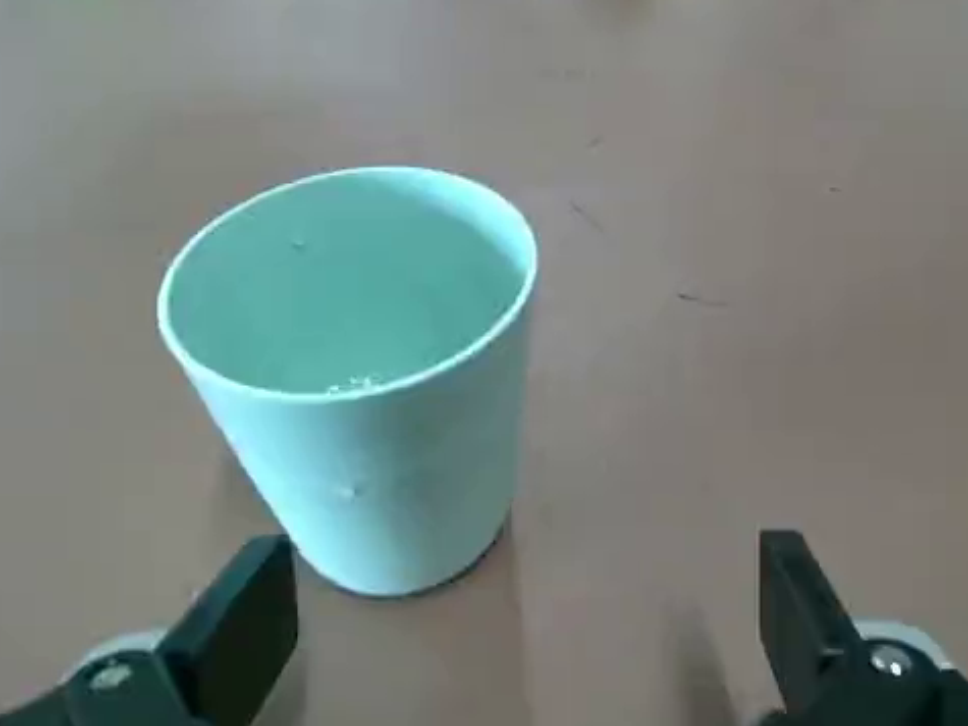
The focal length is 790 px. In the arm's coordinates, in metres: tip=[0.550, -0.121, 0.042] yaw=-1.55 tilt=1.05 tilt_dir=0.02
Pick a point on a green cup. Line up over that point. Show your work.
Green cup: pixel (351, 400)
Spot straight below the gripper: (540, 647)
Gap right in the picture ≈ -0.030 m
Gap up in the picture ≈ 0.002 m
Picture right, in the arm's axes = (cos(yaw), sin(yaw)) = (cos(-1.55), sin(-1.55)) = (0.021, -1.000)
Picture up, in the arm's axes = (-sin(yaw), cos(yaw)) = (1.000, 0.021)
Move = gap right * picture right + gap up * picture up = -0.030 * (0.021, -1.000) + 0.002 * (1.000, 0.021) = (0.001, 0.030) m
Goal = tip + move = (0.550, -0.121) + (0.001, 0.030) = (0.551, -0.091) m
Length of the move = sqrt(0.001^2 + 0.030^2) = 0.030 m
Lined up to begin with (within 0.02 m)? 0.030 >= 0.02, so no
